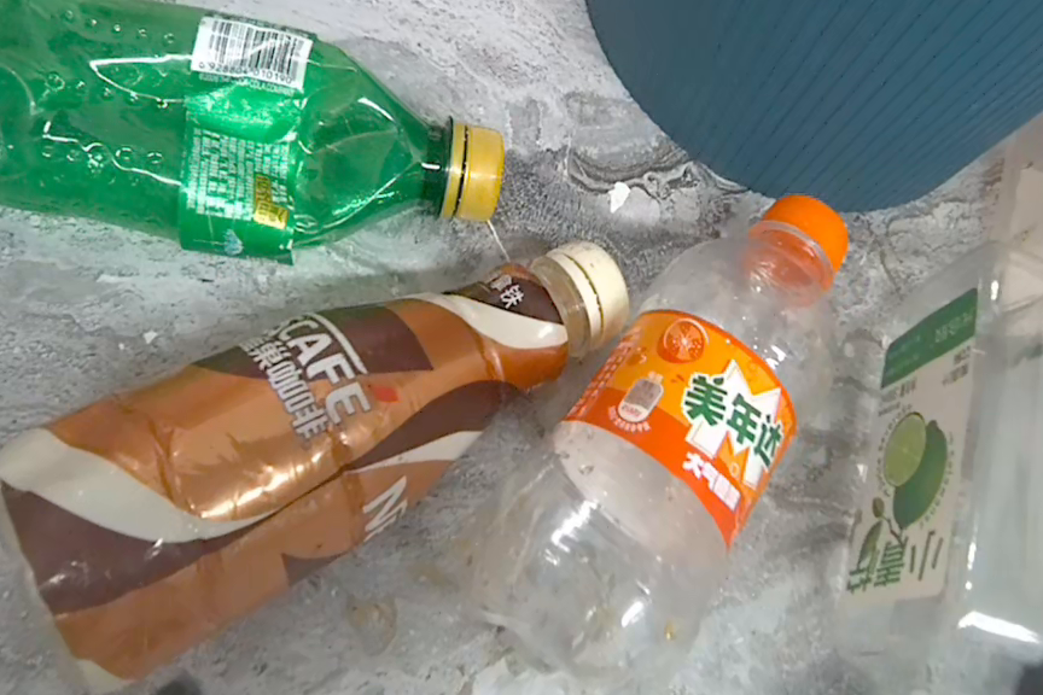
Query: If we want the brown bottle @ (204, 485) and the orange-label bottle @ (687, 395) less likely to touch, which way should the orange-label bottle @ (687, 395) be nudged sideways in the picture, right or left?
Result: right
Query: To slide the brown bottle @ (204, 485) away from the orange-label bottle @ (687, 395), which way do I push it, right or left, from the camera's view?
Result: left
